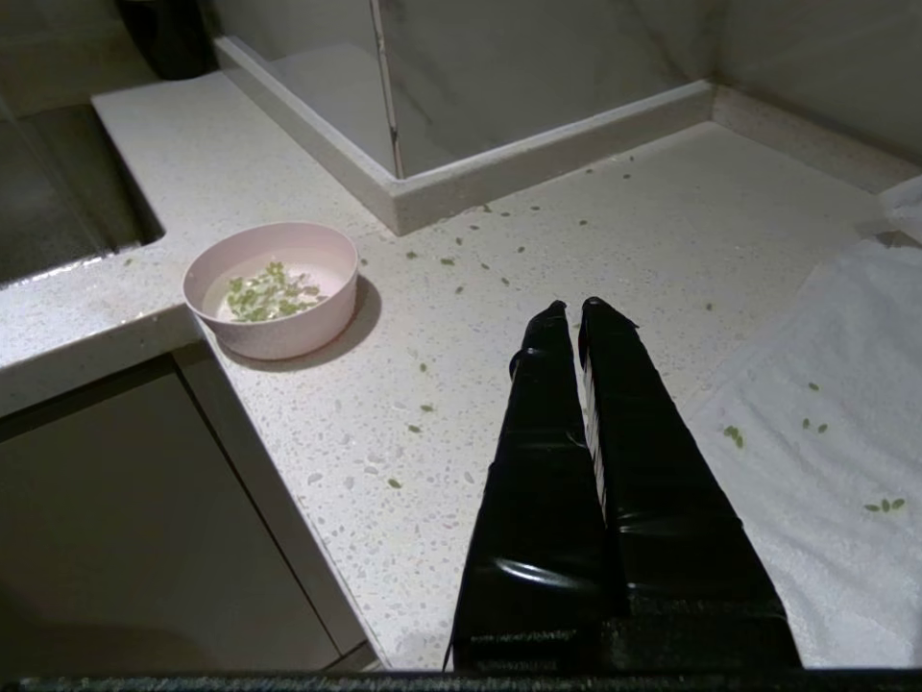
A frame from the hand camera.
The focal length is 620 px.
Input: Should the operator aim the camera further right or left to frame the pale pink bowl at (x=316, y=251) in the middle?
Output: left
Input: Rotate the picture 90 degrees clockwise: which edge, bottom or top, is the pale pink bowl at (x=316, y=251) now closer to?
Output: top
